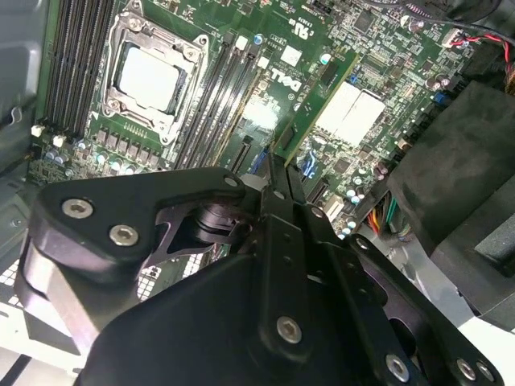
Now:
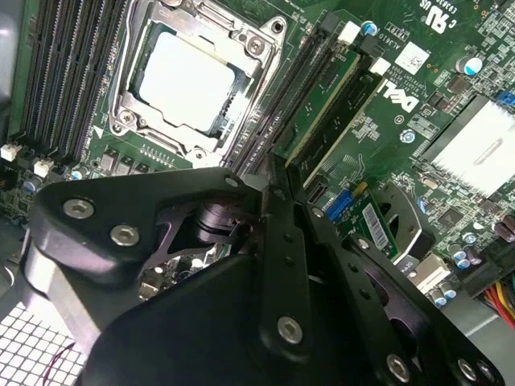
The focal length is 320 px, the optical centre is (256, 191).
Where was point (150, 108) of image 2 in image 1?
[128, 97]
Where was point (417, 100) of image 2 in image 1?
[300, 83]
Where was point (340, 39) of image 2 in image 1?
[236, 46]
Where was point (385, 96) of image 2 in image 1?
[279, 81]
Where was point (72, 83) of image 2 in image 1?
[77, 82]
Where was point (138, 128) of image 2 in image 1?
[121, 111]
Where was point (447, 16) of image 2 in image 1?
[307, 28]
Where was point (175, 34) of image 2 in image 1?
[139, 48]
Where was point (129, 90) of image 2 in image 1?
[113, 85]
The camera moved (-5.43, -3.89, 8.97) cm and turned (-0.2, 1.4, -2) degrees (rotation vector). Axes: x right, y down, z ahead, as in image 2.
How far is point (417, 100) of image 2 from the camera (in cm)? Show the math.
Same point in image 1: (300, 83)
Lens distortion: small
With the camera's turn undone = (300, 83) rotated by (0.2, -1.4, 2) degrees = (296, 84)
Disparity in x = 296 - 417 = -121 px
Pixels from centre = 296 - 256 = 40 px
Depth = (focal length * move right - pixels from centre * move ahead) / disparity = (320 * (-5.43) - 40 * 8.97) / (-121) = (-1737.6 - 358.8) / (-121) = -2096.4 / (-121) = 17.3 cm
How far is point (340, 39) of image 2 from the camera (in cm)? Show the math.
Same point in image 1: (236, 46)
Lens distortion: small
With the camera's turn undone = (236, 46) rotated by (0.2, -1.4, 2) degrees = (233, 44)
Disparity in x = 233 - 340 = -107 px
Pixels from centre = 233 - 256 = -23 px
Depth = (focal length * move right - pixels from centre * move ahead) / disparity = (320 * (-5.43) - (-23) * 8.97) / (-107) = (-1737.6 - (-206.31)) / (-107) = -1531.29 / (-107) = 14.3 cm
